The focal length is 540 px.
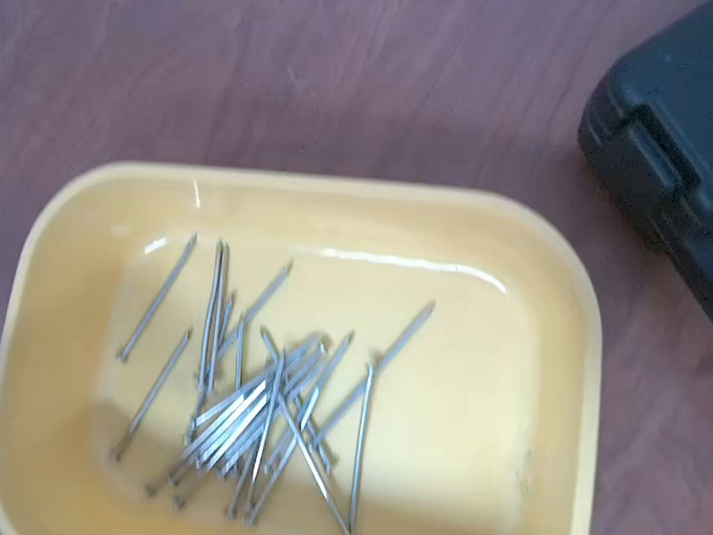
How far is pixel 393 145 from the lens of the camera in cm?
28.6

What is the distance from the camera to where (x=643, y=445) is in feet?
0.803

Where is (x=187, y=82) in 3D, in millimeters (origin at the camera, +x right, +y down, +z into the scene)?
(-100, -101, 316)

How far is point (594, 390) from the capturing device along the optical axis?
19.4cm

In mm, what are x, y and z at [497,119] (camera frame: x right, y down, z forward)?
(71, -71, 280)

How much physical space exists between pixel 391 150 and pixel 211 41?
12.8 cm

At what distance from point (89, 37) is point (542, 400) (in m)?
0.329

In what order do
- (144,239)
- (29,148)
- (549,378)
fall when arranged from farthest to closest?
(29,148) > (144,239) > (549,378)

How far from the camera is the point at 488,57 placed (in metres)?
0.287

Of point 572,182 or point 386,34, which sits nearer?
point 572,182

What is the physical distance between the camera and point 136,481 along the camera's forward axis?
277 mm

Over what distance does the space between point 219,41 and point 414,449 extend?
9.43 inches

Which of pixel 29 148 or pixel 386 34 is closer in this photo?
pixel 386 34

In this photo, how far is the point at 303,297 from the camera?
0.277 m

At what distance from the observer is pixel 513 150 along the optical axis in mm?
276

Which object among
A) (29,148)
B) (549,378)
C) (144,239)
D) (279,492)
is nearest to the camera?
(549,378)

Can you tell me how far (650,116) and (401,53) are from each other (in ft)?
0.450

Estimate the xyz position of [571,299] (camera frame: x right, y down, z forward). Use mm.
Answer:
(82, 12, 209)

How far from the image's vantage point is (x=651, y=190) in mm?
211

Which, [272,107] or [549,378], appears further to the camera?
[272,107]

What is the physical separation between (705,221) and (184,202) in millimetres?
225

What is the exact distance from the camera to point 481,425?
0.255m
